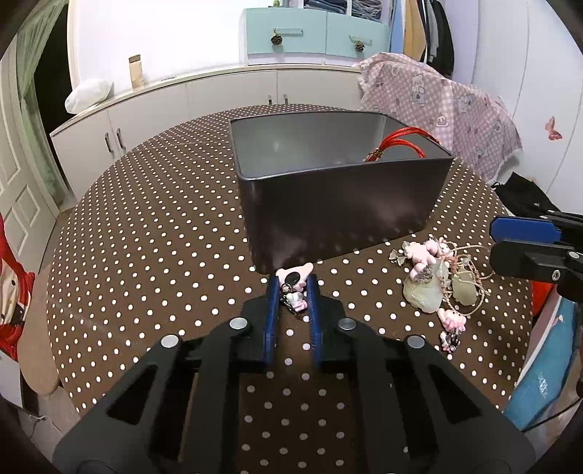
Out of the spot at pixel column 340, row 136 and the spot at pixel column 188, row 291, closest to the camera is the spot at pixel column 188, row 291.
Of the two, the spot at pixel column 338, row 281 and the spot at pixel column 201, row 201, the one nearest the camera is the spot at pixel column 338, row 281.
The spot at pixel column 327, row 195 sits 0.107m from the camera.
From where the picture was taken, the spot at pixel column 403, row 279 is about 0.132m away.
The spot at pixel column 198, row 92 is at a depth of 0.727m.
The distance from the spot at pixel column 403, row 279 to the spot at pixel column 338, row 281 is 0.045m.
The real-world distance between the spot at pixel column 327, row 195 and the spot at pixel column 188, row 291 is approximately 0.099m.
